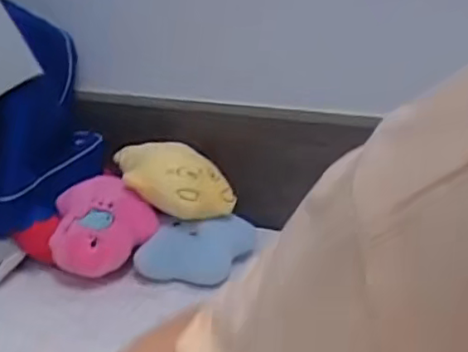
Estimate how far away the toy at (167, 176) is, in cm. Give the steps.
Opposite edges: (126, 146), (229, 215)
Physical size ≈ 21.7 cm
Apparent size = √((229 - 126)² + (215 - 146)²) = 124 px
Focal length ≈ 620 px
Depth = focal length × physical size / apparent size = 620 × 21.7 / 124 = 108.5 cm
